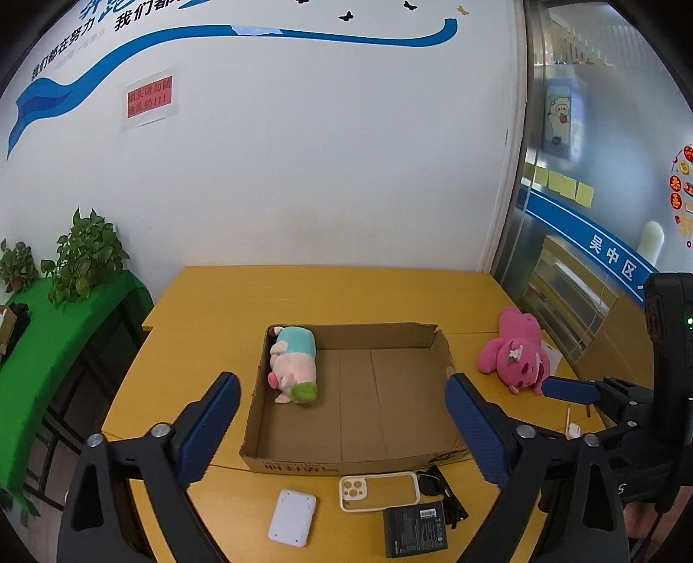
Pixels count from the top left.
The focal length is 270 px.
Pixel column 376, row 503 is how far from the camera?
37.9 centimeters

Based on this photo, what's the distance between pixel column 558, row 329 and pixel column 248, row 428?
104.4 centimeters

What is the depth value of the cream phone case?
39.9 centimeters

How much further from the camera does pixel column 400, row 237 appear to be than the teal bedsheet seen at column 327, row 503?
Not in this picture

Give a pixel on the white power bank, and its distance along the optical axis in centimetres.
column 292, row 517, 33.3 centimeters

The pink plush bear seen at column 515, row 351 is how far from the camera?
56.4 centimeters

